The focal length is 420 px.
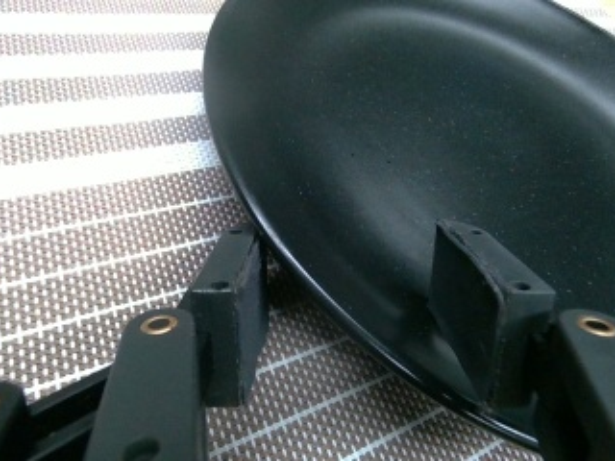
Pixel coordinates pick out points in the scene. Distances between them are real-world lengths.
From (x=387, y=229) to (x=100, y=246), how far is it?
7.4 cm

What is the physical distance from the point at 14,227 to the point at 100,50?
7.3 cm

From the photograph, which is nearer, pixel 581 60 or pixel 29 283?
pixel 29 283

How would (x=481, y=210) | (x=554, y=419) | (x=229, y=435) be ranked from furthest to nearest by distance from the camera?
(x=481, y=210) → (x=229, y=435) → (x=554, y=419)

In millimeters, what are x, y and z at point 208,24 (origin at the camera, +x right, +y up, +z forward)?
(-40, 83, 167)

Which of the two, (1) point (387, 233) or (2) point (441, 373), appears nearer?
(2) point (441, 373)

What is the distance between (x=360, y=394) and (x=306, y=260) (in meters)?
0.04

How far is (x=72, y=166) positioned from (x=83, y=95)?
0.095ft

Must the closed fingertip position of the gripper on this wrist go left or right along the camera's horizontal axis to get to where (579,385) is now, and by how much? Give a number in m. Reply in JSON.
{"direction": "right", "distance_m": 0.026}

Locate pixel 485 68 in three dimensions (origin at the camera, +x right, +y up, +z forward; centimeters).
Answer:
(7.9, 7.2, 18.4)

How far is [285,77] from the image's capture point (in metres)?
0.13

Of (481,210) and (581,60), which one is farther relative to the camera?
(581,60)

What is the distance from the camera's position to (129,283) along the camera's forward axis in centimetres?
10.2

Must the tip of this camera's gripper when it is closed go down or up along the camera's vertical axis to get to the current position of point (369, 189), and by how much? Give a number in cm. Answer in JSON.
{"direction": "up", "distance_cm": 2.0}

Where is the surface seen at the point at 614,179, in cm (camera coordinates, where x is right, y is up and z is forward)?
(12.8, 2.1, 17.2)

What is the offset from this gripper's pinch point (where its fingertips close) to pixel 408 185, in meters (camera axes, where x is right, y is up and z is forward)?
(0.021, 0.022, 0.017)

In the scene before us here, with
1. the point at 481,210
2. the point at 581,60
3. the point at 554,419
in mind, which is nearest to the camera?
the point at 554,419

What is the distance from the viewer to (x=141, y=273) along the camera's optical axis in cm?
10.4

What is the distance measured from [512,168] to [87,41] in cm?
16.1

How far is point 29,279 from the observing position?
0.10 metres

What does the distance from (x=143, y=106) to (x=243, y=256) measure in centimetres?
8.3

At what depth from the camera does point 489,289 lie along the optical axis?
7.1 cm

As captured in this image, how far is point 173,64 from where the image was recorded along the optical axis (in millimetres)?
148

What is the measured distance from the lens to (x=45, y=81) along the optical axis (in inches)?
5.07

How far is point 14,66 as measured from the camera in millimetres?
129

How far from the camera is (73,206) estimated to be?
0.11 metres

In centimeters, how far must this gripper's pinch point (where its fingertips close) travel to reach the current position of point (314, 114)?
4.8
